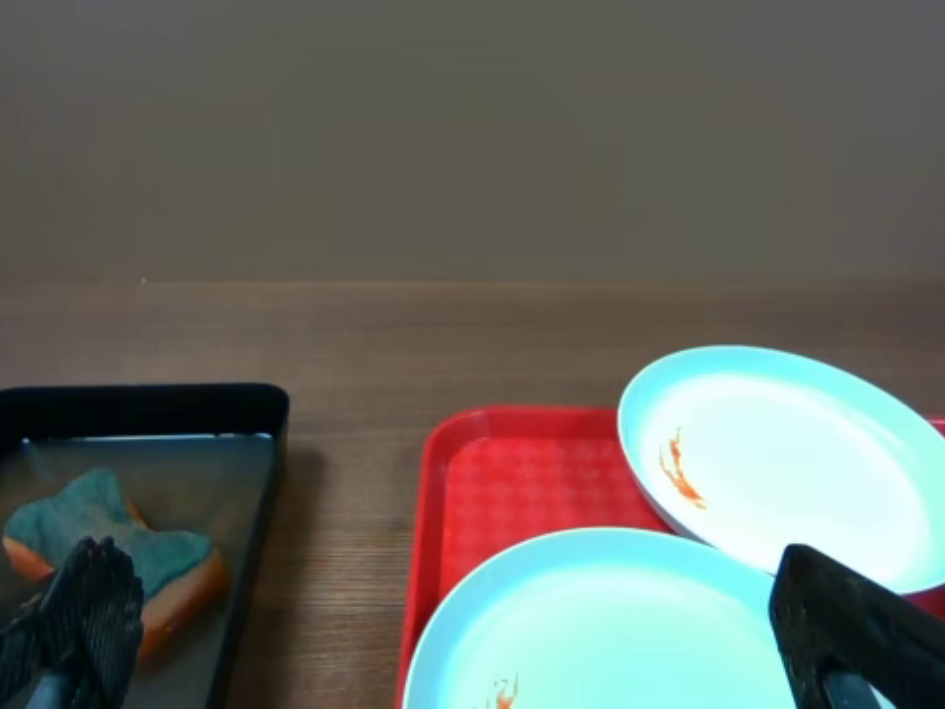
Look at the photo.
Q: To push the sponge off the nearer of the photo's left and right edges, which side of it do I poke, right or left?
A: right
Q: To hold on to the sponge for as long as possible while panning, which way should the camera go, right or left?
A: left
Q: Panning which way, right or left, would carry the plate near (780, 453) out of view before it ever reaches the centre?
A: left
